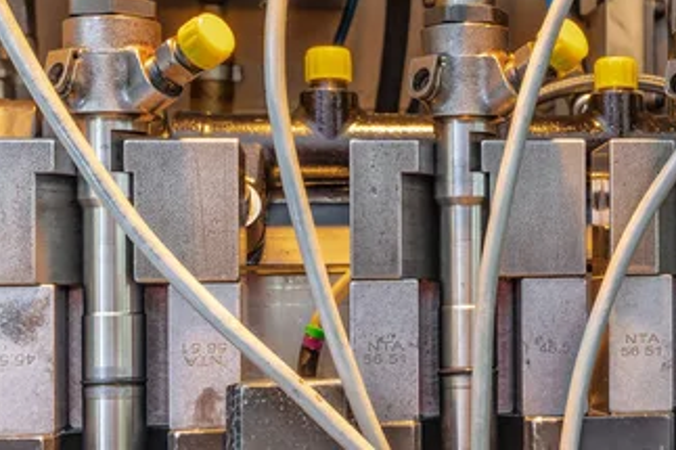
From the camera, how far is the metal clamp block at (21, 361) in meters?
0.559

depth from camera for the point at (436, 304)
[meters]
0.584

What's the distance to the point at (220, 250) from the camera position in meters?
0.570

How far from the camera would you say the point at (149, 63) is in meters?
0.565

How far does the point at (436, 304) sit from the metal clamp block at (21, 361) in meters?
0.127

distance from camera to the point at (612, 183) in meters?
0.586

